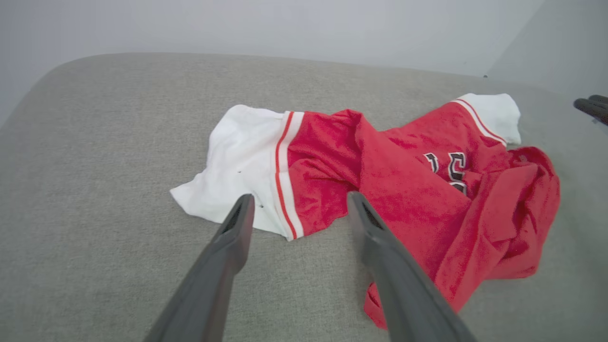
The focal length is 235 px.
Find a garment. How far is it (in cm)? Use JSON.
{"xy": [403, 189], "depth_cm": 21.3}
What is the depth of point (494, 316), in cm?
21.2
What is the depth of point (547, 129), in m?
0.397
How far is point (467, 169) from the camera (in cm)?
25.8
